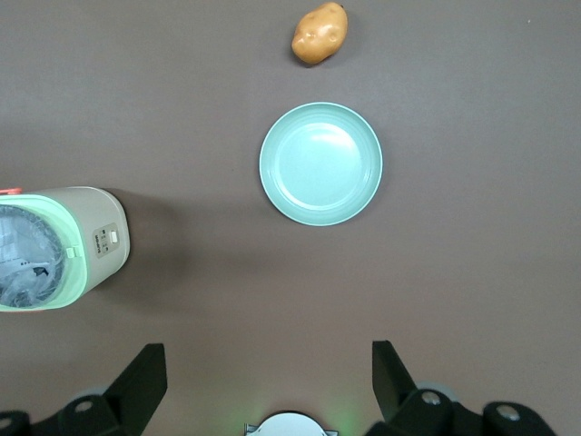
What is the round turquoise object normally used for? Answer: Serving or holding food.
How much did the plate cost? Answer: Can't tell from the photo.
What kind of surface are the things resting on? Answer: They are on a plain, smooth grey-brown surface.
What's the z-distance of the surface at (374, 185) from the camera? Roughly is fine. Answer: Approx. 57 cm.
Which one is closer up, the small button panel at (109, 242) or the surface at (438, 404)? Answer: The surface at (438, 404).
